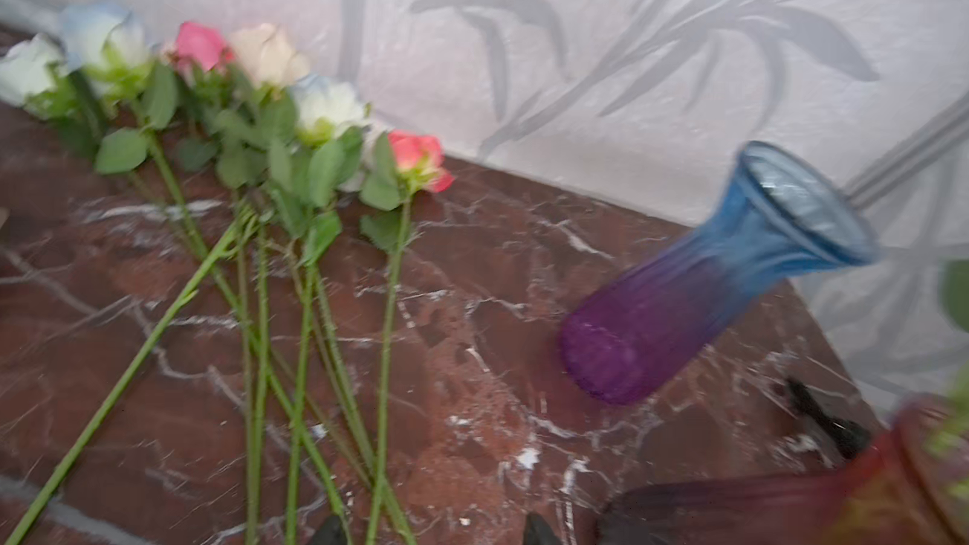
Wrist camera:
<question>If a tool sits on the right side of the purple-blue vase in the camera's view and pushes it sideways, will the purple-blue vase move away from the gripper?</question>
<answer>no</answer>
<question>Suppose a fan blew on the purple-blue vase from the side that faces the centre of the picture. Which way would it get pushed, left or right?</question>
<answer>right</answer>
